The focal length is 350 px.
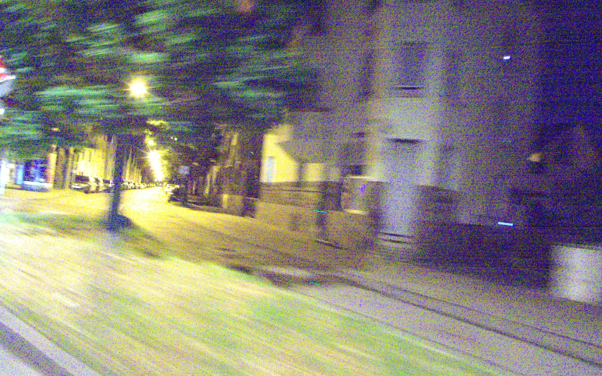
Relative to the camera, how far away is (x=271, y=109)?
5.46 meters

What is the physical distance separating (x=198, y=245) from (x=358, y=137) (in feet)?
20.8

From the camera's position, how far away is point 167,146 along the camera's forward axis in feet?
19.3

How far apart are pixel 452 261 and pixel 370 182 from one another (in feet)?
12.4

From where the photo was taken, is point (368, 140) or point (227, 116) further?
point (368, 140)

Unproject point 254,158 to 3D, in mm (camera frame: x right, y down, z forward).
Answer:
(-3152, -1964, 23710)

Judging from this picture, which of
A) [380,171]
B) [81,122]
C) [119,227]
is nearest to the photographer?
[81,122]

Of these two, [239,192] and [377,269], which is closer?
[377,269]

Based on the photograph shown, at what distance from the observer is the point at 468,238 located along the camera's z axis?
1208 centimetres

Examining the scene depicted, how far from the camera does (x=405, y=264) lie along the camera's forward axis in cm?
991

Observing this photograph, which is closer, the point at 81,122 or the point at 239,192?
the point at 81,122

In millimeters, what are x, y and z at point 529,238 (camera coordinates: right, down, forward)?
(9886, 2098, 14899)

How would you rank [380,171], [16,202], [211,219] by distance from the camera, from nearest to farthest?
[380,171] → [16,202] → [211,219]

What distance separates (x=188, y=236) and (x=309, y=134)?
601 centimetres

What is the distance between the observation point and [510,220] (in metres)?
14.5

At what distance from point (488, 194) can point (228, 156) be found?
22.2 metres

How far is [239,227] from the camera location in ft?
51.1

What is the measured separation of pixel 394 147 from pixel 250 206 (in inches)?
475

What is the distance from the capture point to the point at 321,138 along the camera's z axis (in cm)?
1378

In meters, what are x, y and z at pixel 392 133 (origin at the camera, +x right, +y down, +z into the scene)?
(2.93, -1.68, 11.17)

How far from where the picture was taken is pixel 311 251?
1073 cm

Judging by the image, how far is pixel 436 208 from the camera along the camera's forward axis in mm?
10936

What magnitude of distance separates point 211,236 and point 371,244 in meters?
5.48
